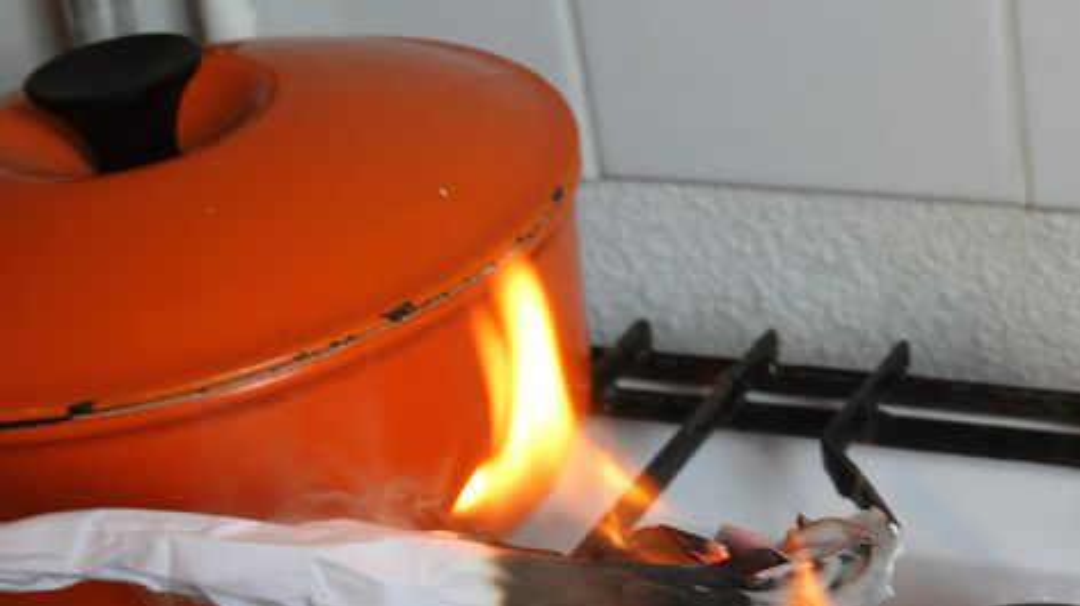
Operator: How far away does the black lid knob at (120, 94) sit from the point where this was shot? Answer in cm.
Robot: Estimated at 84.0cm.
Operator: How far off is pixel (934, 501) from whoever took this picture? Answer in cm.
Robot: It's about 98.5cm away.
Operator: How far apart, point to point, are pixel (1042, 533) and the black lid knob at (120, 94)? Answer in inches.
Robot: They're about 13.2in apart.
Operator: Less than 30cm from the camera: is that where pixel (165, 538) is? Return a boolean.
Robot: false
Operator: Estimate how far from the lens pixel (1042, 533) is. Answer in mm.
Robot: That's 967mm.
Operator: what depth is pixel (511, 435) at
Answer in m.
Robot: Roughly 0.862m.
